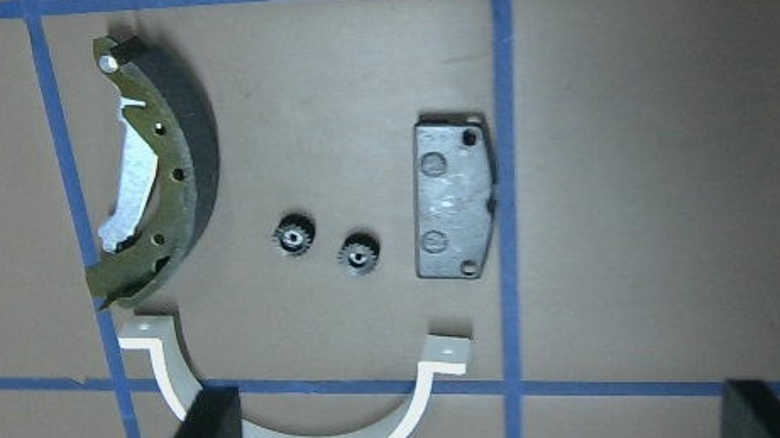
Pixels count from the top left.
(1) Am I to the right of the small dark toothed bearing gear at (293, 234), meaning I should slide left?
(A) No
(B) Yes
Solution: B
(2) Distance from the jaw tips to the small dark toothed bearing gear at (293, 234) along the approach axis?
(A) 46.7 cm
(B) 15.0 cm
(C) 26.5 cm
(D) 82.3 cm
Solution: C
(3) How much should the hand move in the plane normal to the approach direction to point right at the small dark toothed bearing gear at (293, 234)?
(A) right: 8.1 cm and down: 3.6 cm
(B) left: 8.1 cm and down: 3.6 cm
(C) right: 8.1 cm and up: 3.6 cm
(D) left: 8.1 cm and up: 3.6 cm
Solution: B
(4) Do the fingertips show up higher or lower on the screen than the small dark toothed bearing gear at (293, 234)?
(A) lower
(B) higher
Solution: A
